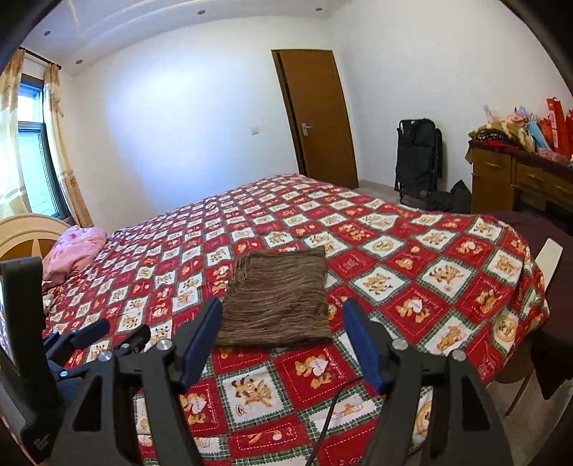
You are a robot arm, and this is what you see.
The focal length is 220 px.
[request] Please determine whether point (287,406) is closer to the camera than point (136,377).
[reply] no
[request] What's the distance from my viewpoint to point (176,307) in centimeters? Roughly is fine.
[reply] Roughly 48 cm.
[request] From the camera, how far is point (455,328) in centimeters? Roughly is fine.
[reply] Around 24 cm.
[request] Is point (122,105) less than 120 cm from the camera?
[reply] no
